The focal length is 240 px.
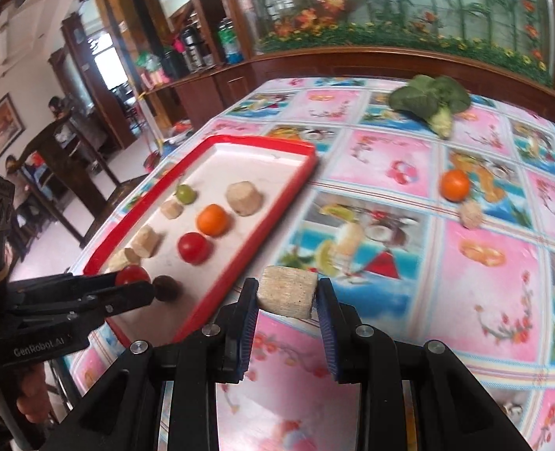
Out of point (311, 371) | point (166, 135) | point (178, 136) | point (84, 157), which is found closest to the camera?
point (311, 371)

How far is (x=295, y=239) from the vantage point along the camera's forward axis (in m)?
0.231

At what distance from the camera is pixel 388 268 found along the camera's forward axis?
0.609 ft

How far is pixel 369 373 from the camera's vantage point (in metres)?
0.057

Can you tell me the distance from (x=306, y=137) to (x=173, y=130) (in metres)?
1.789

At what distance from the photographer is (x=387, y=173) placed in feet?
0.841

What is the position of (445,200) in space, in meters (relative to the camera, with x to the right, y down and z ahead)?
(0.178, -0.026, 0.211)

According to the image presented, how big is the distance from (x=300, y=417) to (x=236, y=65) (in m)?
1.532

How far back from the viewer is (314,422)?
0.123 meters

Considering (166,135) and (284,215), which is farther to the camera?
(166,135)

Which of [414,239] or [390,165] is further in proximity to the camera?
[390,165]

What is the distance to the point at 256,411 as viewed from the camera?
0.136 meters

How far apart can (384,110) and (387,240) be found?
0.283 m

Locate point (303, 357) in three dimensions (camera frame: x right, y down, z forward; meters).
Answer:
(0.019, 0.097, 0.158)

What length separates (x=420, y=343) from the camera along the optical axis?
0.139 metres

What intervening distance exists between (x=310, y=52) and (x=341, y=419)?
1346 millimetres

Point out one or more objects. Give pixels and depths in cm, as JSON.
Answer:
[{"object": "small beige chunk", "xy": [471, 215], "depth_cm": 16.9}, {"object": "leafy green vegetable", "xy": [430, 100], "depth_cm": 26.4}, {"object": "green fruit", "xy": [186, 194], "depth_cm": 29.7}, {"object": "beige block", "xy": [287, 292], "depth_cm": 11.2}, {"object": "red-rimmed white tray", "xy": [248, 143], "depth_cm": 33.8}, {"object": "red tomato", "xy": [195, 248], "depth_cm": 22.2}]

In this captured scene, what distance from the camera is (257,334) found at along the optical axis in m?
0.178
